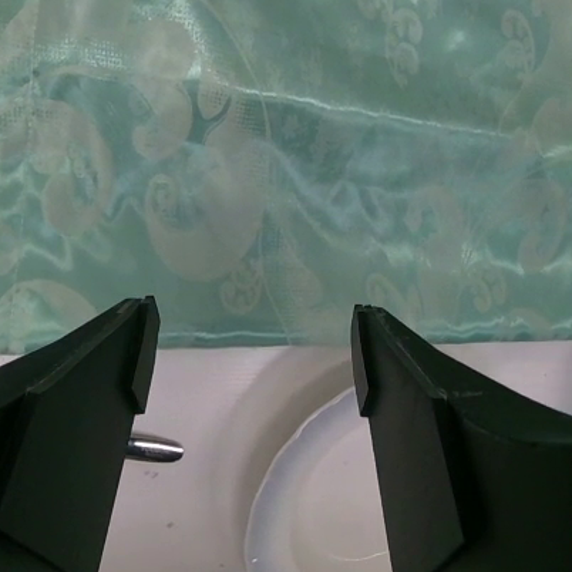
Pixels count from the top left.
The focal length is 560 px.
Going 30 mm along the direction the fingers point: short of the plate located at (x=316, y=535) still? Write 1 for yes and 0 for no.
0
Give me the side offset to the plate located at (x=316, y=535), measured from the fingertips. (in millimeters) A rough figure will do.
right: 37 mm
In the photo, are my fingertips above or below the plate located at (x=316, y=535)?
above
